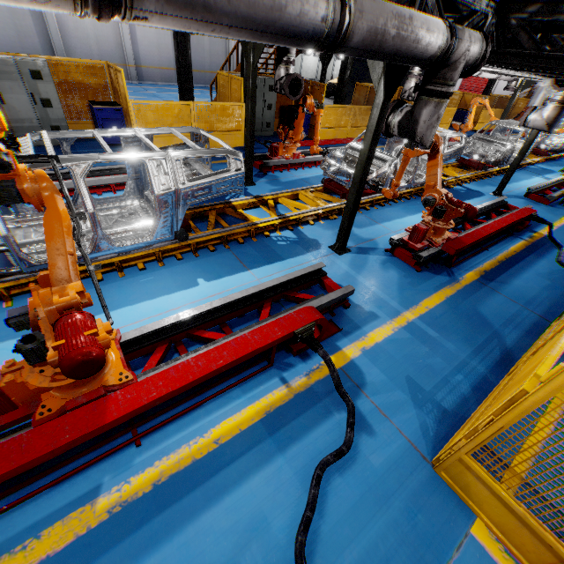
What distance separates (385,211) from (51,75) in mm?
10393

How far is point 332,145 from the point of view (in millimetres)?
13125

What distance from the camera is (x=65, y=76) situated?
8.81 meters

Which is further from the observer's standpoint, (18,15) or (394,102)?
(18,15)

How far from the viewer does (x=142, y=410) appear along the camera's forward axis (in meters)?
2.57

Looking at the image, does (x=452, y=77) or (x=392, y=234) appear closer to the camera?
(x=452, y=77)

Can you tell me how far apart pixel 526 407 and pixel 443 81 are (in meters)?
4.38

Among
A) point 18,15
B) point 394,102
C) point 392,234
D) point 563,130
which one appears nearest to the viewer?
point 394,102

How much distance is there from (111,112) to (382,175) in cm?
854

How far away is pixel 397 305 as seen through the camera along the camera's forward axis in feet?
16.2

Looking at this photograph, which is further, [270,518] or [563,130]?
[563,130]

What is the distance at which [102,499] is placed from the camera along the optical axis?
8.13 feet

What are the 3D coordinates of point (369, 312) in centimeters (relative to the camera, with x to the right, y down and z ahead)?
(146, 51, 471)

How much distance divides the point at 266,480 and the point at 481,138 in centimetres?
1515

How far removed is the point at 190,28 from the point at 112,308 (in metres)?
3.55

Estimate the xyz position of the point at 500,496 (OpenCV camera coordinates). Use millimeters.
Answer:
(1882, 1852, 2434)

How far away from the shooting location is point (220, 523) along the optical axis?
244 centimetres

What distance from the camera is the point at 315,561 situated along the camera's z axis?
233 centimetres

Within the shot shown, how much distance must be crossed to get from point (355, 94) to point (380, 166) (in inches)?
425

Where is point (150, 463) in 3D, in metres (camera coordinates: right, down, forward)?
(-1.27, 1.75, 2.72)

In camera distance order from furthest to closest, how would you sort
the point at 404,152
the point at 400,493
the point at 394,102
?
the point at 404,152, the point at 394,102, the point at 400,493

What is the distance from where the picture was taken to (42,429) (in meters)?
2.30

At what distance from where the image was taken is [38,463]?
7.20 feet
